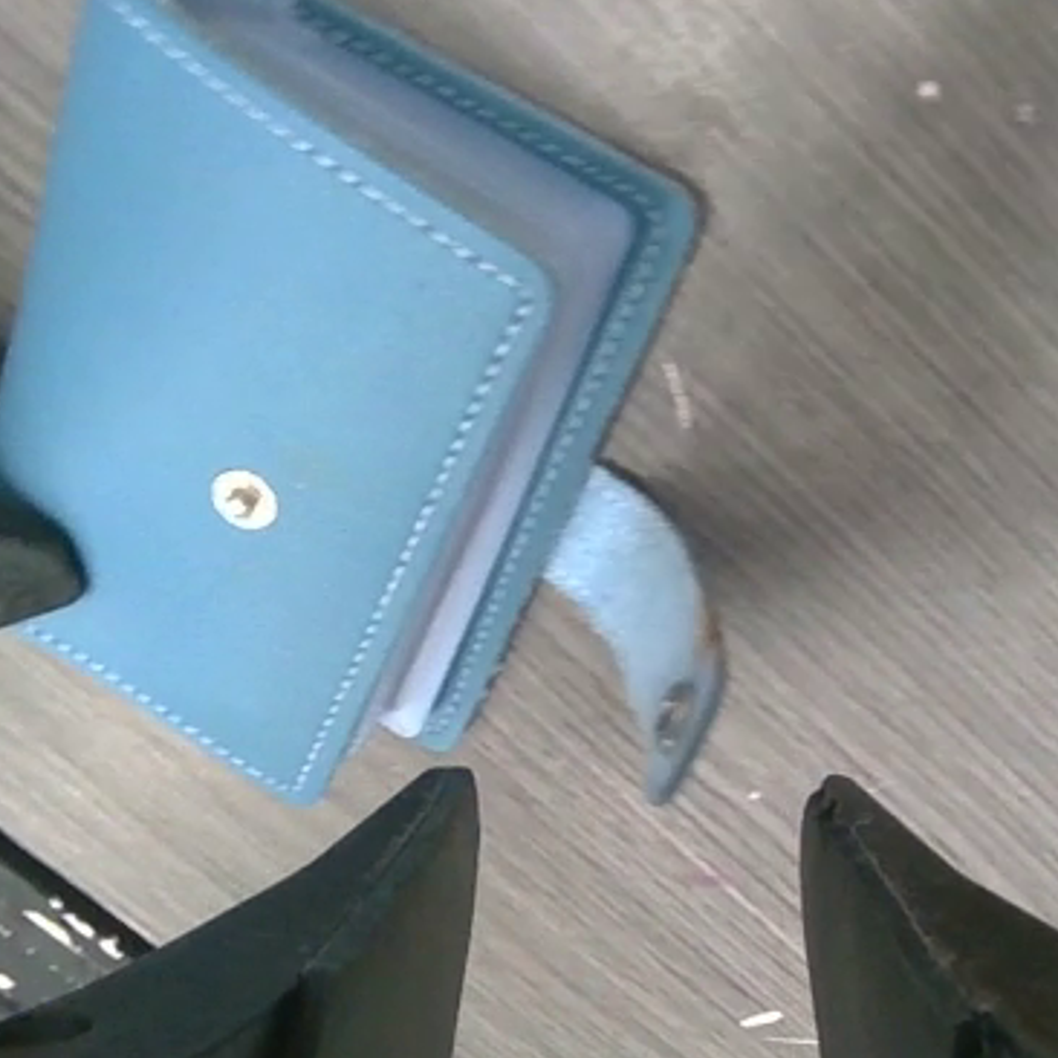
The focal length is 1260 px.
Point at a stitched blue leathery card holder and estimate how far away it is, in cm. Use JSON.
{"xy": [359, 261], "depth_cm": 14.1}
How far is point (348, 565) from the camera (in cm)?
16.4
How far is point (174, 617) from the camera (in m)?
0.180
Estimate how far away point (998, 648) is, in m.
0.184
